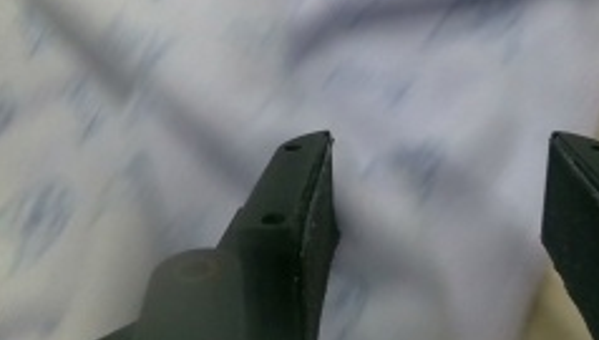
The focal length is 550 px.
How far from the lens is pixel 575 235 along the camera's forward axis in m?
0.083

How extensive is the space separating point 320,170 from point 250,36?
0.110 meters

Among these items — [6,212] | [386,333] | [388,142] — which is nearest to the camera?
[386,333]

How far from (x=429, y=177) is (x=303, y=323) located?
0.281 feet

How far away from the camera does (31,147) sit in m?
0.204

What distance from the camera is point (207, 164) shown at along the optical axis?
7.05 inches

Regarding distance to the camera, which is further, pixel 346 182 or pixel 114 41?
pixel 114 41

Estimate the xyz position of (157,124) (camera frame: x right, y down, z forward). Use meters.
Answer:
(-0.045, -0.015, 0.187)

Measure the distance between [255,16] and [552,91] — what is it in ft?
0.336

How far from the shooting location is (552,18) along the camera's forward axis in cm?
16.4

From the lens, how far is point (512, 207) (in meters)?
0.140

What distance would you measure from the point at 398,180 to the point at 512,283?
1.69 inches

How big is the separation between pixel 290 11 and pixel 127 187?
7.9 centimetres

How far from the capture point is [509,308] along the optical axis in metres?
0.124

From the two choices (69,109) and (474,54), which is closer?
(474,54)

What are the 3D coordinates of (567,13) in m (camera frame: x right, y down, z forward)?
(0.086, -0.050, 0.163)

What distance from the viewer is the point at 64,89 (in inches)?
8.22

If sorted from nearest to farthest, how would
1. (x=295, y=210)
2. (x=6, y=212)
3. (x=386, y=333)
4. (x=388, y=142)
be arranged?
(x=295, y=210), (x=386, y=333), (x=388, y=142), (x=6, y=212)

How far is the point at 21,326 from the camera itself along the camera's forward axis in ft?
0.589

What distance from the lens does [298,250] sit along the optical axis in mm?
73

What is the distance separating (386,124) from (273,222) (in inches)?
3.76

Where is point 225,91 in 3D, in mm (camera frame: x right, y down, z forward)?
(-23, -25, 181)

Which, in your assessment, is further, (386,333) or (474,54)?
(474,54)
